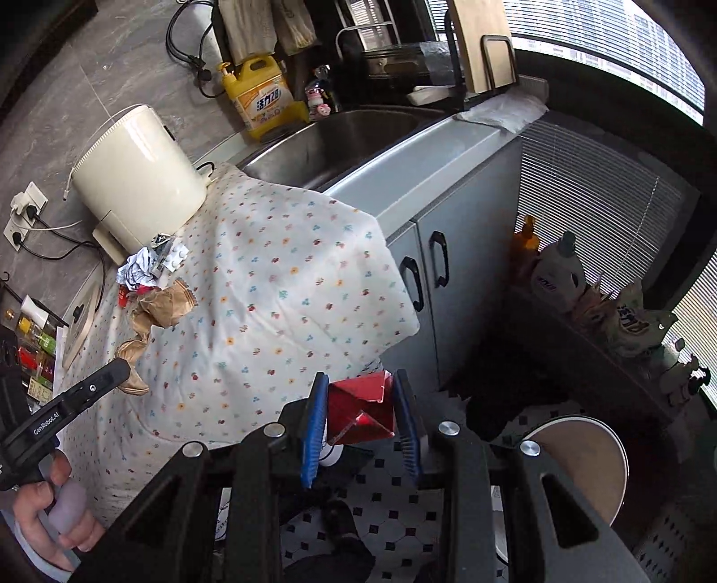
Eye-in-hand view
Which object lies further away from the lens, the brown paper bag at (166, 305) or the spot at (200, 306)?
spot at (200, 306)
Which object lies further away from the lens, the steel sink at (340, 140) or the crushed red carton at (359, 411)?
steel sink
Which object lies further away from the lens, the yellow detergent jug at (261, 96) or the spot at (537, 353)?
spot at (537, 353)
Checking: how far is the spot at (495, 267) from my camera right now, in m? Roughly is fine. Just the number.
0.62
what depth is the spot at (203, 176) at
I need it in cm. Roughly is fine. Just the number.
45
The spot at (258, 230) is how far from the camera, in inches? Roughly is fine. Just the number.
12
